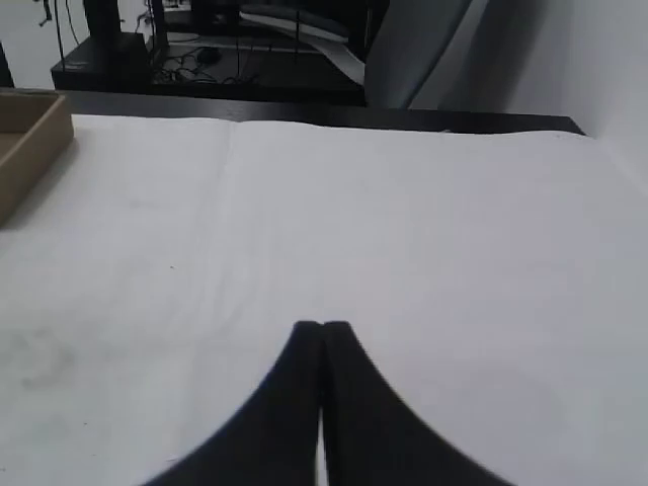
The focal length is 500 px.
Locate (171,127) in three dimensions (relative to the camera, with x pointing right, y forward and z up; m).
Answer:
(-0.157, 0.505, 0.095)

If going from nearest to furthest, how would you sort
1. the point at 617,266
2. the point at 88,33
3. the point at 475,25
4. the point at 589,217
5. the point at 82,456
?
the point at 82,456 < the point at 617,266 < the point at 589,217 < the point at 475,25 < the point at 88,33

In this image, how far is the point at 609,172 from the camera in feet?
1.62

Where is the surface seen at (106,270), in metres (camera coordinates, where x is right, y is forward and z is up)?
(-0.148, 0.336, -0.034)

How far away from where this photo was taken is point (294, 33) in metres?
1.15

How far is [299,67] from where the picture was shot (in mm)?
2430

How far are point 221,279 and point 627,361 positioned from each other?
259 mm

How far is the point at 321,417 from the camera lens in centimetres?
10.3

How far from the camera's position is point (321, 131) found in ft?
1.72

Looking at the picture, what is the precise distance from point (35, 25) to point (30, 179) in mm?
3039

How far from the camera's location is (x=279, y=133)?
512mm

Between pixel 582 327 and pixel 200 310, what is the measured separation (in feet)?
0.80

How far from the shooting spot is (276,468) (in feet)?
0.20

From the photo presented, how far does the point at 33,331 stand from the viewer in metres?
0.29

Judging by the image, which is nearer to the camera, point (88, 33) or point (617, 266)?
point (617, 266)

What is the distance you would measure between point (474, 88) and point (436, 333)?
57.9 centimetres

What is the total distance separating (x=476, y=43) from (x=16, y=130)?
22.94 inches

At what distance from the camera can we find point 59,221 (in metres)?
0.37

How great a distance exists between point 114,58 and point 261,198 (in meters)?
1.47

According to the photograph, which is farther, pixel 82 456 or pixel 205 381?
pixel 205 381

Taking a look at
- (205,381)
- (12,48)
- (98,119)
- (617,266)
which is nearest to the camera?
(205,381)

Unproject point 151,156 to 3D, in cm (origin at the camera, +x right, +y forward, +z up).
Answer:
(-16.0, 45.7, 5.9)

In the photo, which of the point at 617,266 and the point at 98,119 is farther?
the point at 98,119
